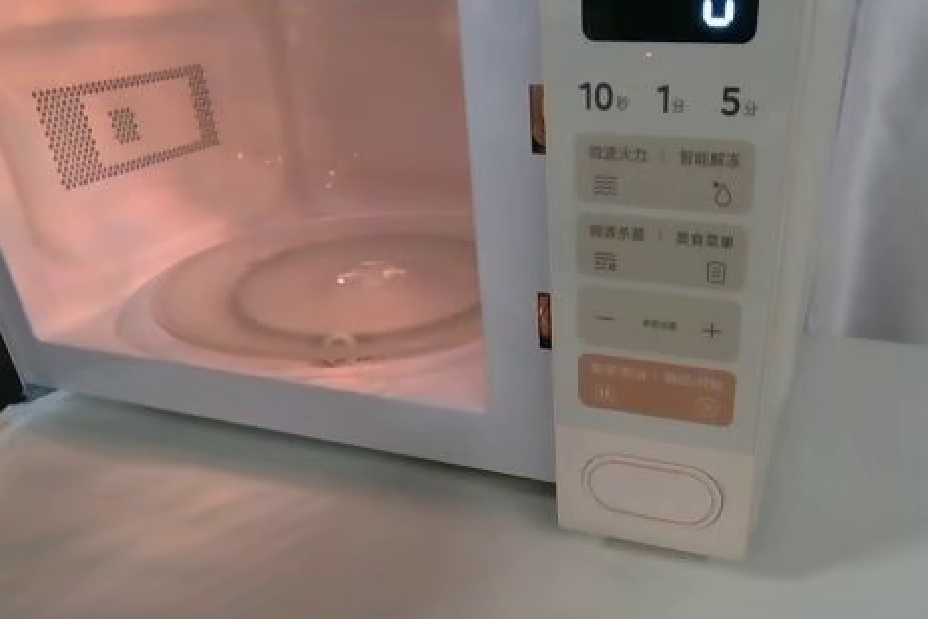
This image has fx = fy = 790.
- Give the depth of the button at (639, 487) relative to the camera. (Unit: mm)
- Roughly 317mm
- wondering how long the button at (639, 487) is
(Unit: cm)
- Roughly 5.6cm
